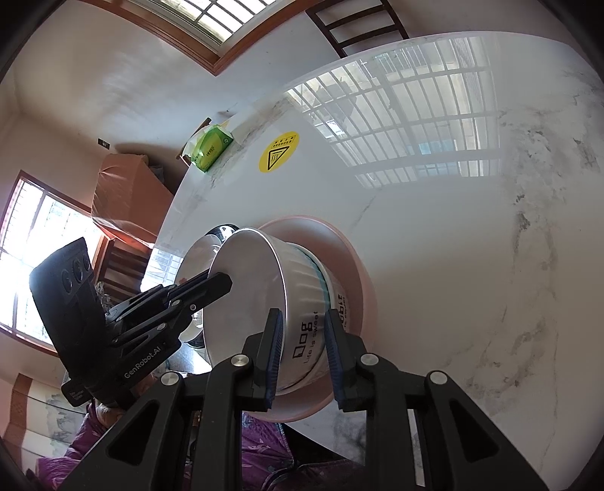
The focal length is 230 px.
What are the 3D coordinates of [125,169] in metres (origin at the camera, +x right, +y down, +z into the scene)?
(-1.872, -0.933, 1.810)

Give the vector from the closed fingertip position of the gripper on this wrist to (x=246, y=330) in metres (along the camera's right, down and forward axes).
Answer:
(-0.048, 0.025, 0.055)

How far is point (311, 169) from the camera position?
0.32 m

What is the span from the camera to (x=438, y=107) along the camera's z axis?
0.710ft

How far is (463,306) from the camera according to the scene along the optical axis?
0.15 m

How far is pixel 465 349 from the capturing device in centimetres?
13.5

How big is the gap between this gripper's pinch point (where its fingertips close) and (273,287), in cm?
6.1

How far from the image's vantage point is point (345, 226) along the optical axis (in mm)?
249

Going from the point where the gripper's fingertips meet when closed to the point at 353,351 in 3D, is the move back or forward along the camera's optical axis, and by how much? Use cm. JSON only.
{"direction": "back", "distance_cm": 4.3}

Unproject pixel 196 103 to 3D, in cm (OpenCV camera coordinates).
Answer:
(-76.1, -111.1, 128.4)

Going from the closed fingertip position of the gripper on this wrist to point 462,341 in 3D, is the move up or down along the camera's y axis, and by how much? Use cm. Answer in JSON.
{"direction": "down", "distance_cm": 2.9}

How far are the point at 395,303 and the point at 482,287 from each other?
7.8cm

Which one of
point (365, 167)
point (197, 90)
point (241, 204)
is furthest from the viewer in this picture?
point (197, 90)

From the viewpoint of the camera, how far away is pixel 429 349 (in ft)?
0.50

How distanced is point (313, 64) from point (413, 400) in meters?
1.34

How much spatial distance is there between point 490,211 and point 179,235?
0.67 metres

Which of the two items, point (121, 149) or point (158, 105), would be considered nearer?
point (158, 105)

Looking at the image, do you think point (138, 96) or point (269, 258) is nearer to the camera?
point (269, 258)

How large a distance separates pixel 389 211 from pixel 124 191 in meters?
2.56

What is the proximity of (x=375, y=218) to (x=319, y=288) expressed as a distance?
13.7 cm

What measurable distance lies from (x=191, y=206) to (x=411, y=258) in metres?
0.60

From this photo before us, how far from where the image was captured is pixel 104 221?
6.067 ft

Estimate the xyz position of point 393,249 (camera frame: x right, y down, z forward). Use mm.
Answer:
(85, -7, 205)

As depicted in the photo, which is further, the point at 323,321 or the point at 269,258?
the point at 269,258

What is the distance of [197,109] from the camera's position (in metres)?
1.34

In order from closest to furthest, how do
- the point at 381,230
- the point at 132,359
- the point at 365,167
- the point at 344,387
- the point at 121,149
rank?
the point at 344,387 → the point at 132,359 → the point at 381,230 → the point at 365,167 → the point at 121,149

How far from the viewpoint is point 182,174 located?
2281mm
